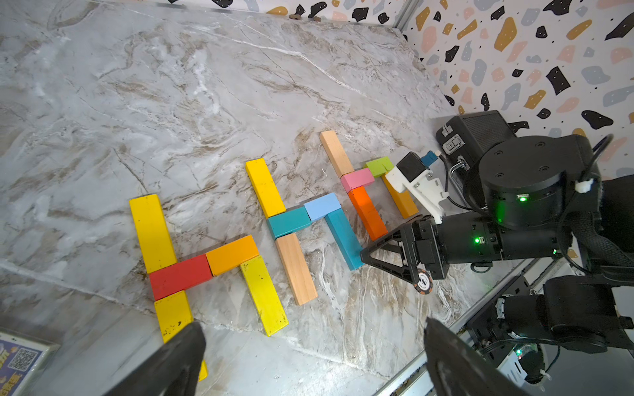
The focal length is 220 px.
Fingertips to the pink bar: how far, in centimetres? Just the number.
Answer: 33.2
